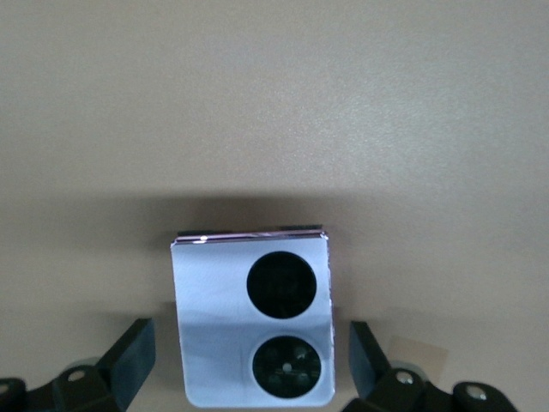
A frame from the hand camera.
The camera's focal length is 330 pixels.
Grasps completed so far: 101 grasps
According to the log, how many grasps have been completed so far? So far, 101 grasps have been completed.
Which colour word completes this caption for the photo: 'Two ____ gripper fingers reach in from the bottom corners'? Black
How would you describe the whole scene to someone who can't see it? A small, pale lilac phone with two round black lenses sits on a plain beige surface. Two dark gripper fingers reach in on either side of it, and a soft shadow falls behind it.
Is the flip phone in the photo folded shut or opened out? Folded shut
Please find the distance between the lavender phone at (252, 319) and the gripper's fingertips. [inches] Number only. 0.5
